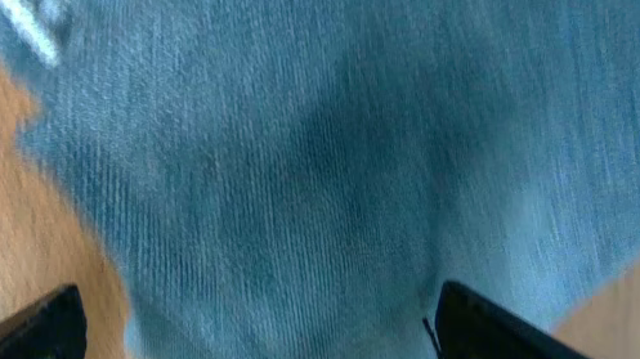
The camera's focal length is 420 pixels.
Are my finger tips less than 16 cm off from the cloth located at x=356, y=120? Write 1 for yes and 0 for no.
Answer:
1
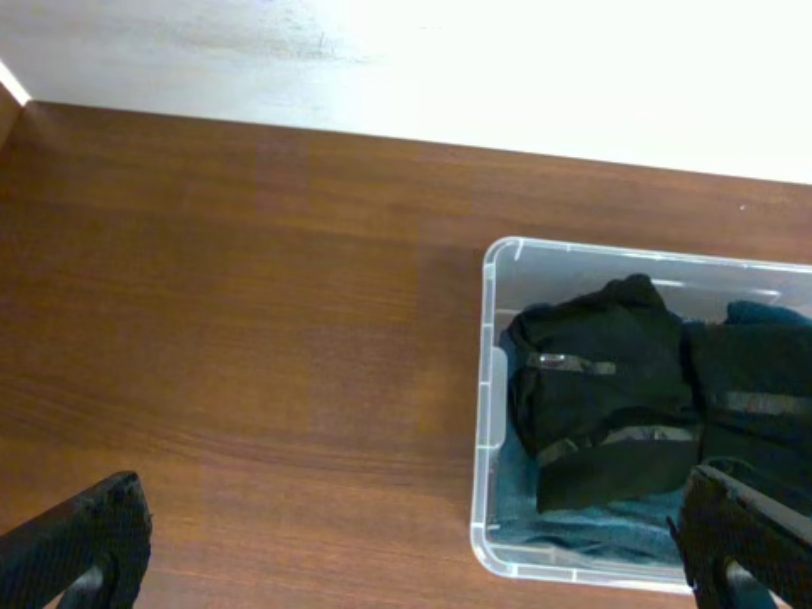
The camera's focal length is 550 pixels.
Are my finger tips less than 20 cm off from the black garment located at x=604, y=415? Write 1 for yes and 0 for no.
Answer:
0
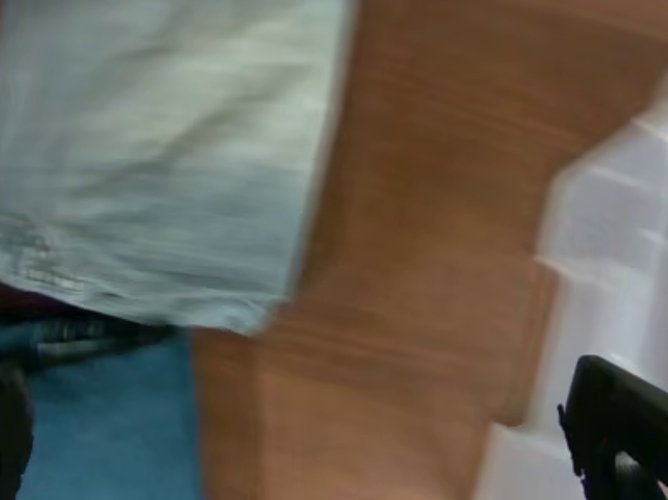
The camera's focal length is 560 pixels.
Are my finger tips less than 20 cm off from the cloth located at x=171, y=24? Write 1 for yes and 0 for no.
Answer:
0
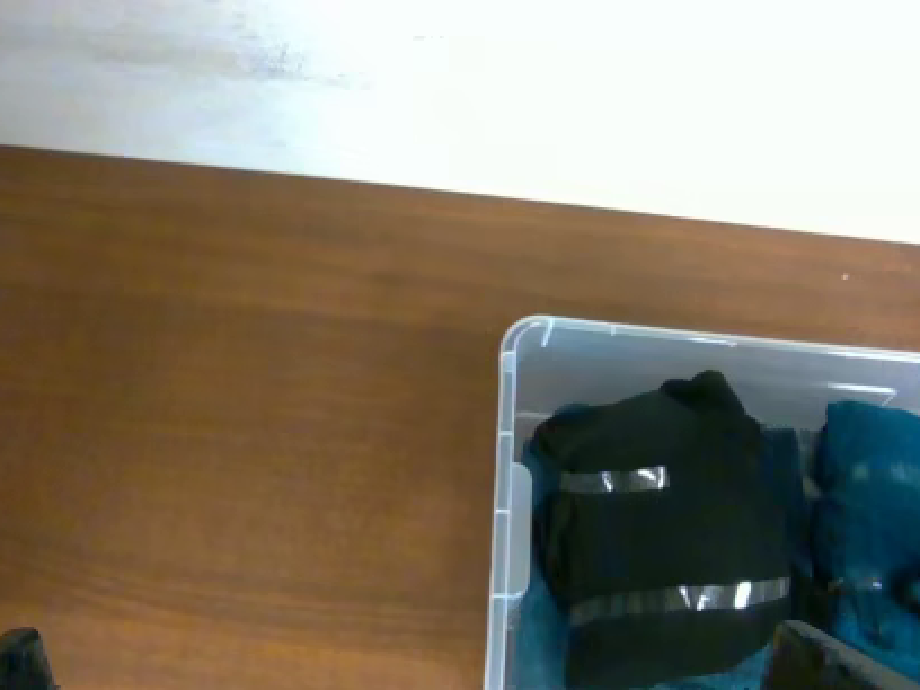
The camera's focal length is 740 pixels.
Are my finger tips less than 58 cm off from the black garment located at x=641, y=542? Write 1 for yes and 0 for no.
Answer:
1
